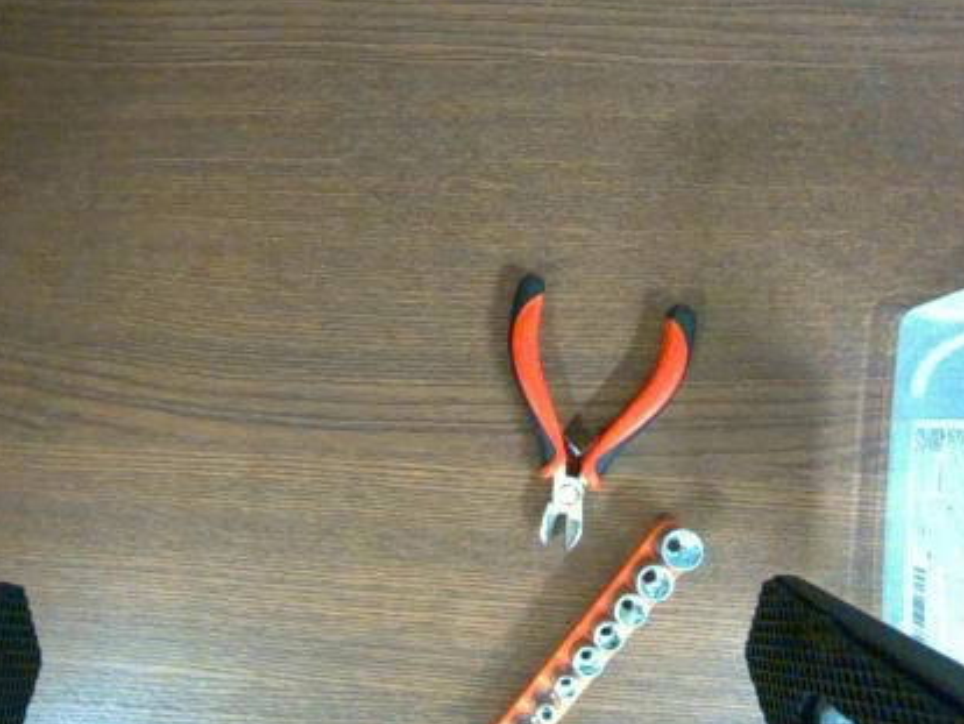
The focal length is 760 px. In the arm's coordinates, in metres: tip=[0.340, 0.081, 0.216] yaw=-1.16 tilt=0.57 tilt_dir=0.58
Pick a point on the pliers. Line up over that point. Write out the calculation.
Pliers: at (573, 466)
Going straight down, the gripper lands at: (452, 489)
Gap right in the picture ≈ 0.050 m
Gap up in the picture ≈ 0.010 m
Picture right, in the arm's axes = (cos(yaw), sin(yaw)) = (cos(-1.16), sin(-1.16)) = (0.399, -0.917)
Picture up, in the arm's axes = (-sin(yaw), cos(yaw)) = (0.917, 0.399)
Move = gap right × picture right + gap up × picture up = 0.050 × (0.399, -0.917) + 0.010 × (0.917, 0.399) = (0.029, -0.042) m
Target = tip + move = (0.340, 0.081) + (0.029, -0.042) = (0.369, 0.039) m
Distance to move = √(0.029² + (-0.042)²) = 0.051 m
Lined up already (within 0.02 m)? 0.051 ≥ 0.02, so no
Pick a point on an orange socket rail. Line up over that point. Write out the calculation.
Orange socket rail: at (667, 557)
Going straight down, the gripper lands at: (452, 489)
Gap right in the picture ≈ 0.085 m
Gap up in the picture ≈ -0.025 m
Picture right, in the arm's axes = (cos(yaw), sin(yaw)) = (cos(-1.16), sin(-1.16)) = (0.399, -0.917)
Picture up, in the arm's axes = (-sin(yaw), cos(yaw)) = (0.917, 0.399)
Move = gap right × picture right + gap up × picture up = 0.085 × (0.399, -0.917) + (-0.025) × (0.917, 0.399) = (0.011, -0.088) m
Target = tip + move = (0.340, 0.081) + (0.011, -0.088) = (0.351, -0.007) m
Distance to move = √(0.011² + (-0.088)²) = 0.089 m
Lined up already (within 0.02 m)? 0.089 ≥ 0.02, so no
